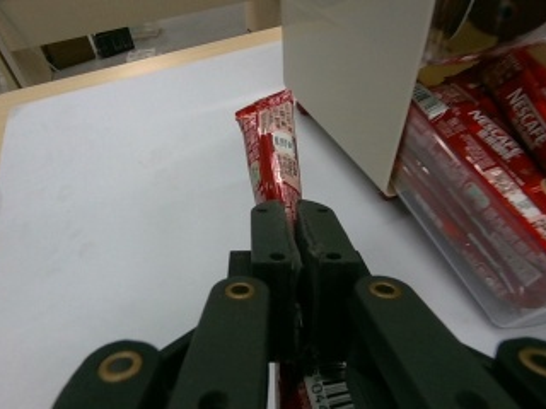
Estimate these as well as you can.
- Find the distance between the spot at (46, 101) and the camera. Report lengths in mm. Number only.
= 386
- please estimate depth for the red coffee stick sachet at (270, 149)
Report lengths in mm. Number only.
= 144
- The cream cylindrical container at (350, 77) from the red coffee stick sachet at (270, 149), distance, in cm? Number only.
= 11.8
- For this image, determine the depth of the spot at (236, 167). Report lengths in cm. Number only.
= 29.5
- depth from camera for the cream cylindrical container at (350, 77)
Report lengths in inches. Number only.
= 9.2
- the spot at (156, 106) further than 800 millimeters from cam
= no
